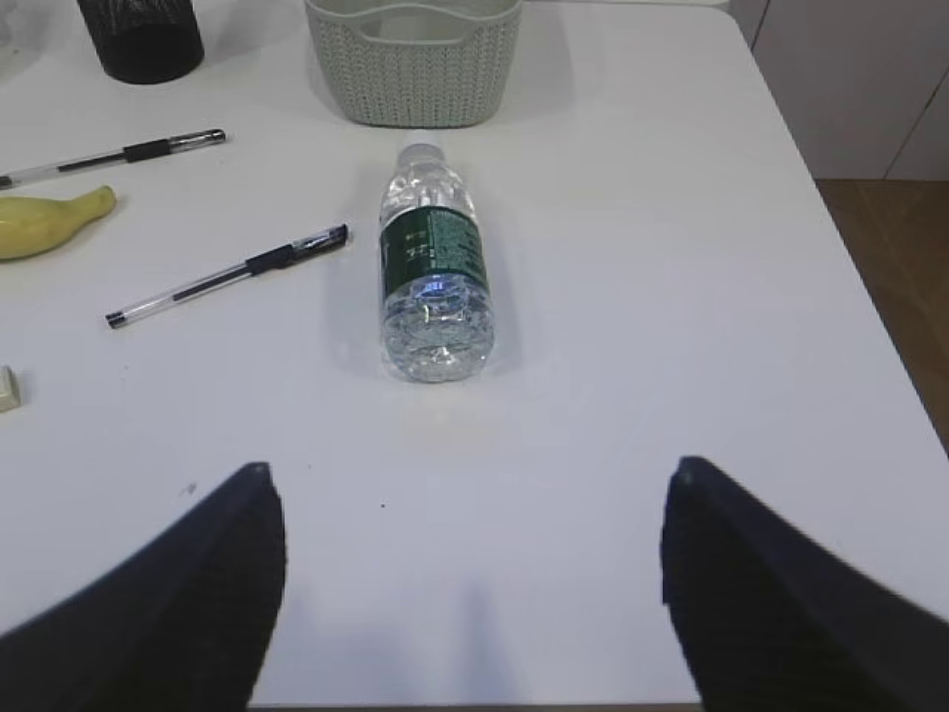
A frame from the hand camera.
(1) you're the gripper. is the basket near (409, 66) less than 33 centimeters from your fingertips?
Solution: nope
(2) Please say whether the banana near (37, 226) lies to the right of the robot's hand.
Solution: nope
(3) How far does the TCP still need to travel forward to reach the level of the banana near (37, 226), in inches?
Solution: 13.0 inches
